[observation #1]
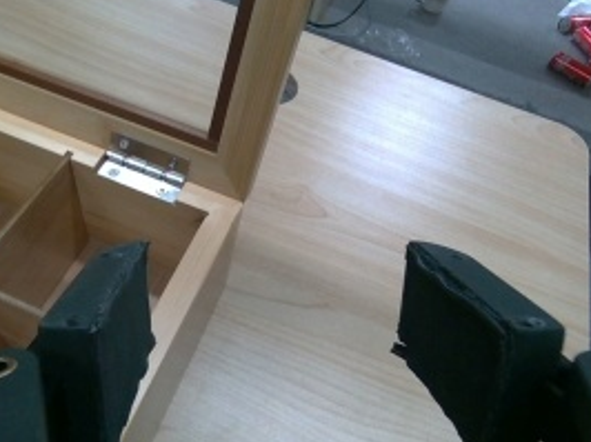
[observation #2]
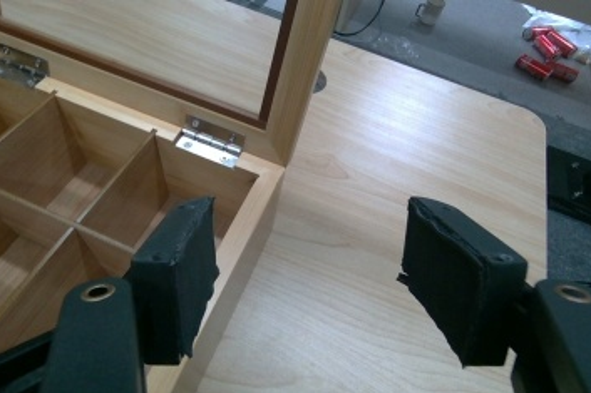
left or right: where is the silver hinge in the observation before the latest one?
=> Left
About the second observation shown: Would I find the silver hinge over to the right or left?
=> Left
